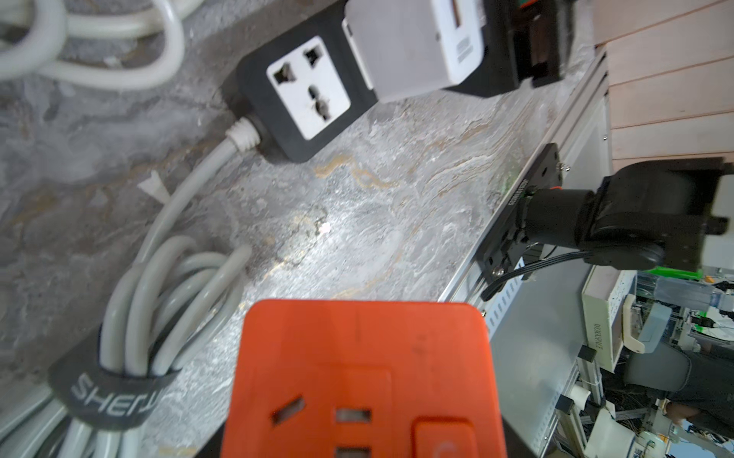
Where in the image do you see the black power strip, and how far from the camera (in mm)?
(249,79), 112 mm

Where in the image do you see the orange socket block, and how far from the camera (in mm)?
[358,357], 59 mm

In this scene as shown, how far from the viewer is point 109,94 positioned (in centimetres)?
11.1

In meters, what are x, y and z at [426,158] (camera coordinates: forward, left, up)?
(0.224, -0.057, 0.061)

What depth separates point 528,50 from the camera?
122 millimetres

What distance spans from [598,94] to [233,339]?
606 mm

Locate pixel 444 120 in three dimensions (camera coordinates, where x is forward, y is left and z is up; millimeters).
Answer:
(230, -75, 96)

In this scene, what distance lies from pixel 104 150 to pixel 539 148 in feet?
1.390

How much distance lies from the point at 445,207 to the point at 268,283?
0.173 meters

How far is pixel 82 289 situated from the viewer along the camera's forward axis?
0.116 meters

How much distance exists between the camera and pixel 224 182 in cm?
14.1

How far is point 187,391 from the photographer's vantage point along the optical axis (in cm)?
14.6

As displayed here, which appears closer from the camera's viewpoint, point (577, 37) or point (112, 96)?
point (112, 96)

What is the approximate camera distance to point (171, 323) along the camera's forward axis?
0.111 metres

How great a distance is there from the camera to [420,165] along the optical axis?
22.2 centimetres

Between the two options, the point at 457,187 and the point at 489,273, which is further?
the point at 489,273

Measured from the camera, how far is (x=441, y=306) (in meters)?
0.065

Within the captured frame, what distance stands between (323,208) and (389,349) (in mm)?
127

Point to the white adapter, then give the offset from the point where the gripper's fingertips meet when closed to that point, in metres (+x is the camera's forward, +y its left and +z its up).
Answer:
(408, 48), offset (0.023, -0.022, 0.130)

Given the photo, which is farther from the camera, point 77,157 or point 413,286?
point 413,286
